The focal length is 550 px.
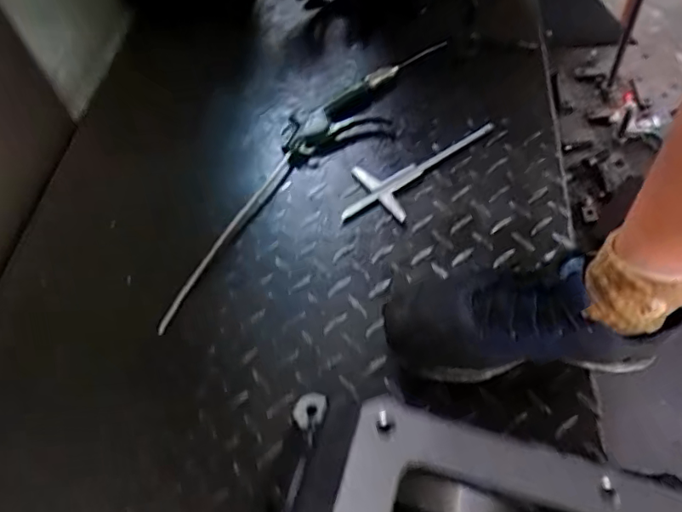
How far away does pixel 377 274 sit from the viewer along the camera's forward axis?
581 mm

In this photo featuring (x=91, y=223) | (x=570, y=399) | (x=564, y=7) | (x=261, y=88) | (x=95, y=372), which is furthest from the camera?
(x=564, y=7)

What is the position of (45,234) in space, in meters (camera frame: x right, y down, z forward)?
(-0.334, -0.025, 0.631)

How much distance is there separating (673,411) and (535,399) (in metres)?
0.384

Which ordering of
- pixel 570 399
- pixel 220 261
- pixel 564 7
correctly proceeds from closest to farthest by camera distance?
pixel 570 399
pixel 220 261
pixel 564 7

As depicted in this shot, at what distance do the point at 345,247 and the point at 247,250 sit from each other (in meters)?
0.108

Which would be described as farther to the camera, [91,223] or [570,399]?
[91,223]

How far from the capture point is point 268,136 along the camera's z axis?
0.689 m

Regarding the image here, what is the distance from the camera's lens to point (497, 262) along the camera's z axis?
57.3cm

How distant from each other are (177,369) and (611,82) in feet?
2.936

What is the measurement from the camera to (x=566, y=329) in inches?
17.03

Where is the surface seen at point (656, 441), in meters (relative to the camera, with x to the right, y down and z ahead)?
(0.421, 0.249, 0.737)

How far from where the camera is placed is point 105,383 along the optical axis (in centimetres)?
53.6

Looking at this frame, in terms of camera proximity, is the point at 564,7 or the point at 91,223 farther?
the point at 564,7

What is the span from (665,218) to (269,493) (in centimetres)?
36.9

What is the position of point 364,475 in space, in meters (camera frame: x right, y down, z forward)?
(0.011, 0.101, 0.256)

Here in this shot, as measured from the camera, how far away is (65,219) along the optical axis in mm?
649

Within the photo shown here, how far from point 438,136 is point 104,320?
42.4cm

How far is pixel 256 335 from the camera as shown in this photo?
21.61 inches

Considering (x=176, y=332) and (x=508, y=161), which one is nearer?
(x=176, y=332)

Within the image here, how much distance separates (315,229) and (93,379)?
27.1 centimetres

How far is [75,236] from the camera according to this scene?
0.647m

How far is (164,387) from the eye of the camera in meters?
0.535
